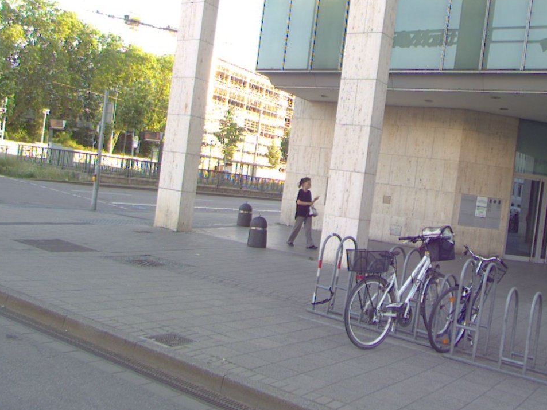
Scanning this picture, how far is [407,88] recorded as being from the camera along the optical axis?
14.7 metres

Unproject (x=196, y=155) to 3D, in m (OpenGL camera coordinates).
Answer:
(-1.89, 1.21, -14.55)

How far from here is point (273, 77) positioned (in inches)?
683

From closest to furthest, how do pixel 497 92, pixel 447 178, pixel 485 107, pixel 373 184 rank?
1. pixel 373 184
2. pixel 497 92
3. pixel 485 107
4. pixel 447 178

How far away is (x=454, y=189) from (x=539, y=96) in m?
4.07

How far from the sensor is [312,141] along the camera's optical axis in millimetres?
19093

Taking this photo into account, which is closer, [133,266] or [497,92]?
[133,266]

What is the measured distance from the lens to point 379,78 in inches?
440

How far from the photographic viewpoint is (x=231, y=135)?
157ft

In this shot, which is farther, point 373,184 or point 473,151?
point 473,151

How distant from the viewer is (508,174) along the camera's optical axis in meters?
16.3

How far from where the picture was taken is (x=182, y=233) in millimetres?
14409

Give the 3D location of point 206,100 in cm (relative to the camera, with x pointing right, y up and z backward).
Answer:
(-165, 254, -1460)

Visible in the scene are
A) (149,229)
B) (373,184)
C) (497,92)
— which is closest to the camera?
(373,184)

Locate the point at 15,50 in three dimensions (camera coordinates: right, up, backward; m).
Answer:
(-32.09, 18.69, -75.08)

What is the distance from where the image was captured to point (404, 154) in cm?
1721

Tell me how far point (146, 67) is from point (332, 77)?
68.2 m

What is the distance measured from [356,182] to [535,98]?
215 inches

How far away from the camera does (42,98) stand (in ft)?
262

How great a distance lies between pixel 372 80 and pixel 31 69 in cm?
7838

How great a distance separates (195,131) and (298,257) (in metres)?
4.37

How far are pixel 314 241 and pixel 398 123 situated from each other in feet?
17.7

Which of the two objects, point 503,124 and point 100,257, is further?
point 503,124
